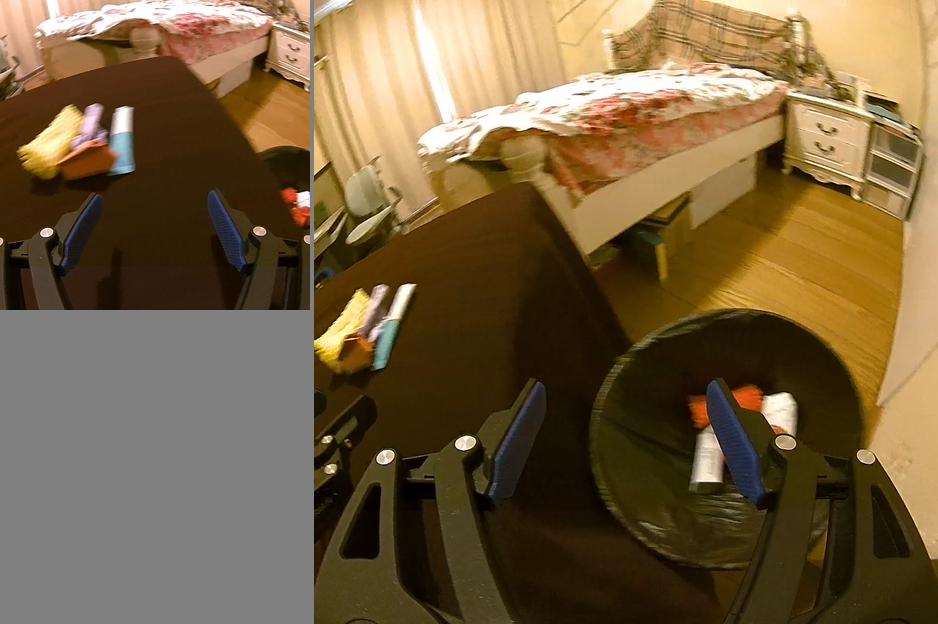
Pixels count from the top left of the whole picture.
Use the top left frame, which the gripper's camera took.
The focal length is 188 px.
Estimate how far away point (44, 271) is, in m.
0.048
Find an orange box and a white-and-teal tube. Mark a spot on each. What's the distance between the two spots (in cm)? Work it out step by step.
Orange box: pixel (87, 163), depth ~ 16.7 cm
White-and-teal tube: pixel (123, 140), depth ~ 19.8 cm
Gap across the image ~ 3.6 cm
Depth gap = 19.8 - 16.7 = 3.1 cm
Straight-line distance = sqrt(gap across the image**2 + depth gap**2) = sqrt(3.6**2 + 3.1**2) = 4.8 cm
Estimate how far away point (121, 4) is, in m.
2.434
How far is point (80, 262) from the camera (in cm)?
11.9
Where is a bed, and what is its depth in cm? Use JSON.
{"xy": [182, 18], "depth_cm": 61.9}
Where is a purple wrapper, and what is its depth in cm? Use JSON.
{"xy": [90, 122], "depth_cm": 20.6}
